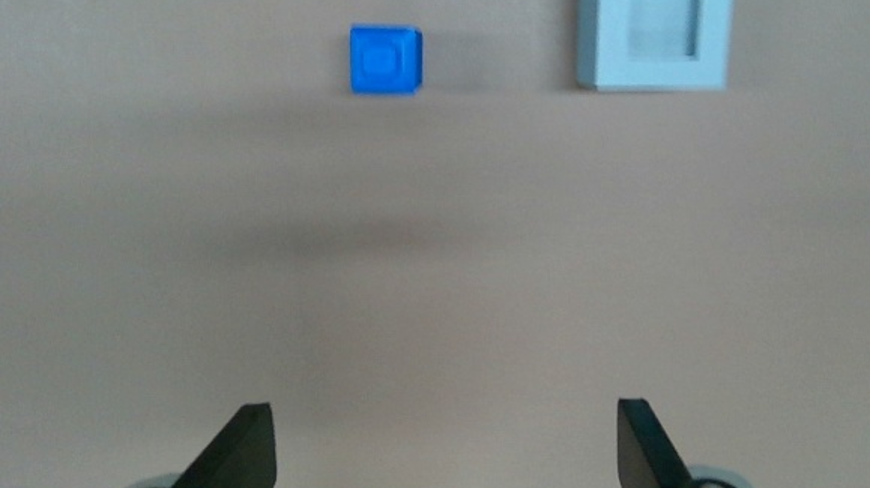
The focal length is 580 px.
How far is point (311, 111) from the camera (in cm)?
46.7
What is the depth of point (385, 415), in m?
0.53
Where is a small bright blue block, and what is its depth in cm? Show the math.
Location: (385, 53)
Endpoints: (350, 59), (421, 59)
Size in the image = 421 - 350 = 71 px
True size ≈ 4.7 cm
Depth = focal length · true size / size in the image = 580 · 4.7 / 71 = 38.4 cm
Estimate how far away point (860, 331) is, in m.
0.52
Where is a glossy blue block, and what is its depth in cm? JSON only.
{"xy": [652, 8], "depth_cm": 39.3}
